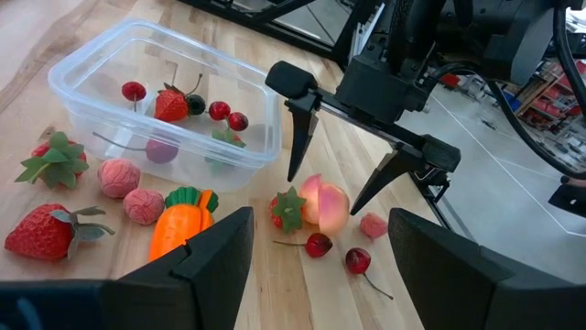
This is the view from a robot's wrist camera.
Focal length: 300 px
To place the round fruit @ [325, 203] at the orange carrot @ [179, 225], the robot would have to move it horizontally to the left in the image.
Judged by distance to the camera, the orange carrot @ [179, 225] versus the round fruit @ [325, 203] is closer.
